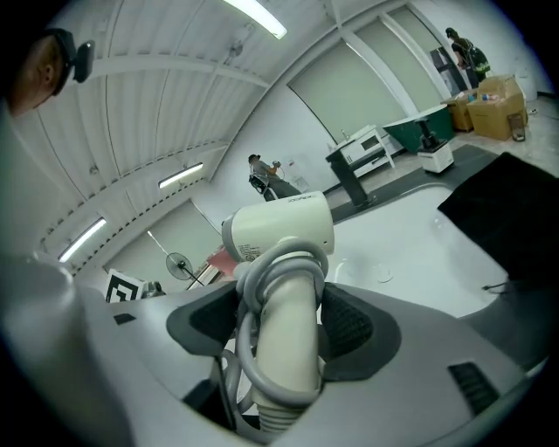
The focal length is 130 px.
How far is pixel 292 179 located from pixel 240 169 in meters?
1.838

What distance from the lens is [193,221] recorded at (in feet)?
13.710

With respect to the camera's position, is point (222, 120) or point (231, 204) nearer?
point (222, 120)

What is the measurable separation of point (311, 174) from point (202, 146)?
110.53 inches

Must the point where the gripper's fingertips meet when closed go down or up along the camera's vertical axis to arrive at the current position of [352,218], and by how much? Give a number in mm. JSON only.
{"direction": "up", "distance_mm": 52}

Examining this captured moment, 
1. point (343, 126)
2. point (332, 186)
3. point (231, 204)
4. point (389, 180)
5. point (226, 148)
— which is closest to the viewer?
point (389, 180)

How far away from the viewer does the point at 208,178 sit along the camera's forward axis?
15.302 ft

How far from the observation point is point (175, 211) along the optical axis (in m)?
3.820

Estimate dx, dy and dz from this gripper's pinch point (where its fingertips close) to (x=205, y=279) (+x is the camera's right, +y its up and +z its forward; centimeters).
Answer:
(-229.8, -182.5, 342.3)

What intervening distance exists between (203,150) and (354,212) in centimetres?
363.9

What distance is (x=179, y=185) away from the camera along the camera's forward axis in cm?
360.8

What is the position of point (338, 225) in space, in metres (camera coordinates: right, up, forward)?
(0.186, -0.023, 0.410)

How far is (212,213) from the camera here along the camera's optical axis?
462.5 centimetres

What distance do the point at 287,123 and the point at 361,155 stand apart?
178.6cm

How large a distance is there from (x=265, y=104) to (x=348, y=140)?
2079 millimetres

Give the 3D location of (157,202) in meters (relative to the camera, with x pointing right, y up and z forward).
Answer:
(-3.783, 0.503, 3.184)

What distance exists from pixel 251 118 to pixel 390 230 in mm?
3812

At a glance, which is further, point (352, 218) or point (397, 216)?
point (352, 218)

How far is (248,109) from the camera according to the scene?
257.4 cm

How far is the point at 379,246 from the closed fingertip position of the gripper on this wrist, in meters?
0.359

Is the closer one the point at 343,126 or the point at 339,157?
the point at 339,157

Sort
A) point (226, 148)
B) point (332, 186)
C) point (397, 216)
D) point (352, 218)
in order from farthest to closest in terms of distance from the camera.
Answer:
point (226, 148)
point (332, 186)
point (352, 218)
point (397, 216)

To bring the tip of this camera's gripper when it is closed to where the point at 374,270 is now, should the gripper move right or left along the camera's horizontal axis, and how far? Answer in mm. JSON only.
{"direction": "right", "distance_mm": 270}

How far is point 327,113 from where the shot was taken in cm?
226.6

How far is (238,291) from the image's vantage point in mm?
66

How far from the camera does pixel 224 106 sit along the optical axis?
2.130 m

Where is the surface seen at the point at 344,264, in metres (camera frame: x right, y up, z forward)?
(0.199, -0.143, 0.381)
